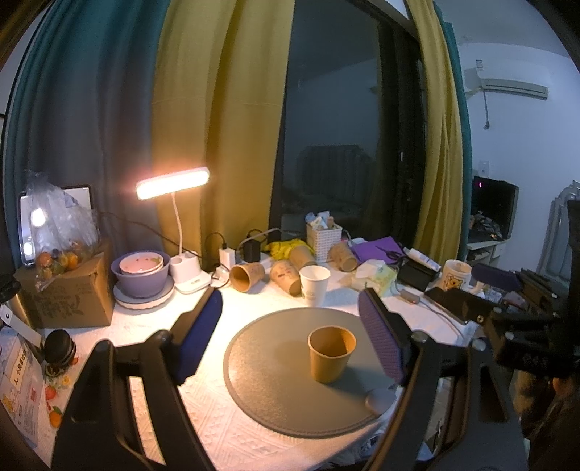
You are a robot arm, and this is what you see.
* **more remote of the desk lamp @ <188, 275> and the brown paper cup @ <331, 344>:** the desk lamp
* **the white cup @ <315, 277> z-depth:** 52.0 cm
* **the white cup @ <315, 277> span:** 9.9 cm
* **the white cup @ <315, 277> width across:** 5.9 cm
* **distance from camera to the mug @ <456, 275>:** 47.3 cm
